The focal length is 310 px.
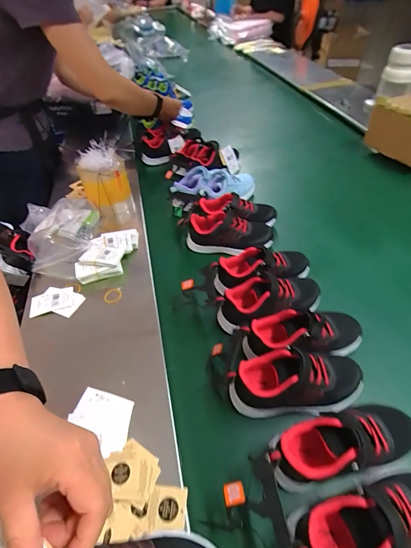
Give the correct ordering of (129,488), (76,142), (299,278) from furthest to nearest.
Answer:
1. (76,142)
2. (299,278)
3. (129,488)

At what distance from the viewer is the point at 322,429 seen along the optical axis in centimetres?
37.6

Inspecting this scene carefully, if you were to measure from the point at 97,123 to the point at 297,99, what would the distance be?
2.989ft

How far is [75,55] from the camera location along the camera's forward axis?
730 millimetres

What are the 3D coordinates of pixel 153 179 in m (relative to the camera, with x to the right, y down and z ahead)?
(-0.165, -0.303, 0.984)

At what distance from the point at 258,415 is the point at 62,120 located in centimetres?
128.6

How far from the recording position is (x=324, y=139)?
44.07 inches

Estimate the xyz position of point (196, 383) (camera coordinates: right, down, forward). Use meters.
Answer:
(-0.014, 0.175, 0.492)

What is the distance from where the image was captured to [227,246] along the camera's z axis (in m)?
0.667

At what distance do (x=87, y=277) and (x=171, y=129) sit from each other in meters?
0.652

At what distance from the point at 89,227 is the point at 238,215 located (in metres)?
0.345

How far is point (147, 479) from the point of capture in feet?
1.219

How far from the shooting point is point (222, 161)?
91.2 cm

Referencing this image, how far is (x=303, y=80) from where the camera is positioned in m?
1.589

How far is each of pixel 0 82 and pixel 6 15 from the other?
0.132 metres

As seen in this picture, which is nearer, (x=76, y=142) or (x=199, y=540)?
(x=199, y=540)

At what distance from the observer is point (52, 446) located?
0.681 feet

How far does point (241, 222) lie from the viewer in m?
0.673

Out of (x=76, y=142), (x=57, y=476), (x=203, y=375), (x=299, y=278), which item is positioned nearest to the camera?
(x=57, y=476)

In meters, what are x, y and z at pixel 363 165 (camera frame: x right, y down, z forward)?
(0.479, -0.328, 0.931)

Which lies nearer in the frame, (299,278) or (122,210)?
(299,278)

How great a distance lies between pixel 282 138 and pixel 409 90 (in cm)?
44.9

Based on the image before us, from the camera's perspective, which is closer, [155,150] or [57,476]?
[57,476]
